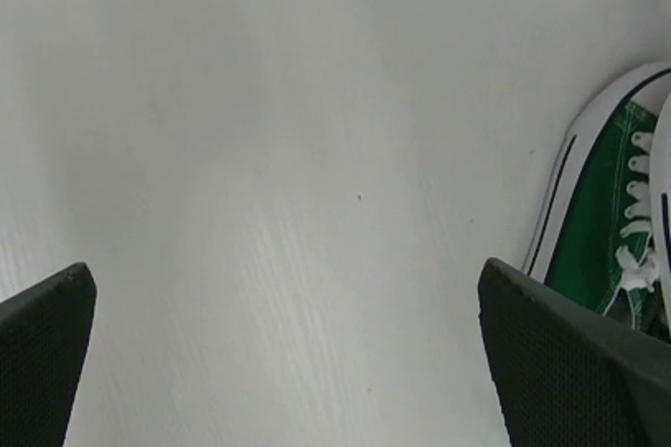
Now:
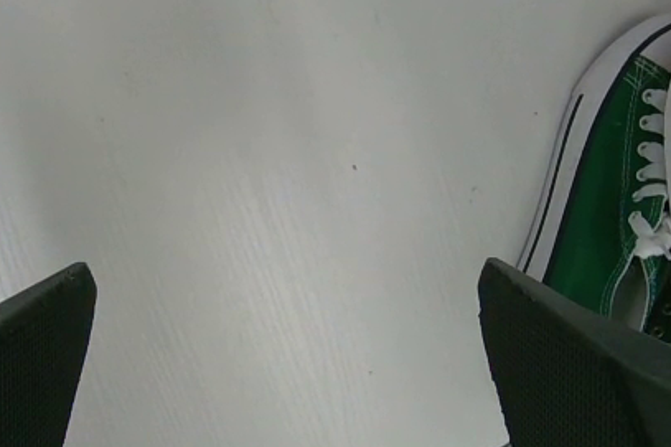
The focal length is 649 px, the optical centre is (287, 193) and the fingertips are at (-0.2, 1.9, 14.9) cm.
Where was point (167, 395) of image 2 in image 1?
[178, 403]
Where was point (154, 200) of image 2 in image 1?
[171, 220]
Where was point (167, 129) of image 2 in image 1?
[186, 154]
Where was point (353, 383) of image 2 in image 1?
[355, 399]
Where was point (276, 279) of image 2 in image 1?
[283, 298]
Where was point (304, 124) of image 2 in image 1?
[313, 154]
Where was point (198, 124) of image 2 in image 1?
[215, 150]
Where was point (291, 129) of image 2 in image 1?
[301, 158]
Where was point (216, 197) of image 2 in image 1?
[230, 218]
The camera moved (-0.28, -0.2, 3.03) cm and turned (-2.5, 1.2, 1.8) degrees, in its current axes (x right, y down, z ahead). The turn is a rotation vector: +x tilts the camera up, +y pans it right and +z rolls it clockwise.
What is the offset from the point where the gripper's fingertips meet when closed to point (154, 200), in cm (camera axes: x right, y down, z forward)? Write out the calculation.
In image 1: (171, 220)
Lens distortion: small
Corrected for the turn = (171, 220) rotated by (2.5, -1.2, -1.8) degrees = (158, 196)
Parallax in x = 158 - 154 = 4 px, too small to triangulate
Depth by eye ~ 33.3 cm
Right of the camera = (x - centre x) * depth / focal length = (154 - 287) * 33.3 / 649 = -6.8 cm
Down from the camera = (y - centre y) * depth / focal length = (200 - 193) * 33.3 / 649 = 0.4 cm
From the fingertips = (right, down, depth) - fingertips = (-6.8, 0.4, 33.3) - (-0.2, 1.9, 14.9) = (-6.6, -1.5, 18.4) cm
Is that point where the fingertips would close? no
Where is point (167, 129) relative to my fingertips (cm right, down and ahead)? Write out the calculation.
In image 1: (186, 154)
Lens distortion: small
Corrected for the turn = (186, 154) rotated by (2.5, -1.2, -1.8) degrees = (170, 129)
Parallax in x = 170 - 167 = 3 px, too small to triangulate
Depth by eye ~ 33.4 cm
Right of the camera = (x - centre x) * depth / focal length = (167 - 287) * 33.4 / 649 = -6.2 cm
Down from the camera = (y - centre y) * depth / focal length = (129 - 193) * 33.4 / 649 = -3.3 cm
From the fingertips = (right, down, depth) - fingertips = (-6.2, -3.3, 33.4) - (-0.2, 1.9, 14.9) = (-6.0, -5.2, 18.5) cm
Is that point where the fingertips would close? no
